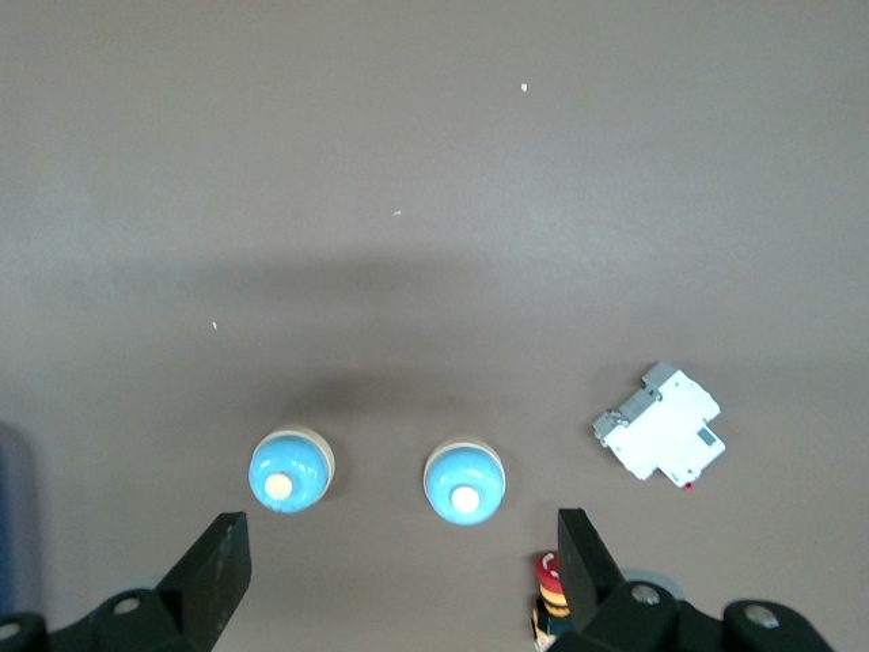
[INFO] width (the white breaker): 7.9 centimeters
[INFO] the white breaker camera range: 37.2 centimeters
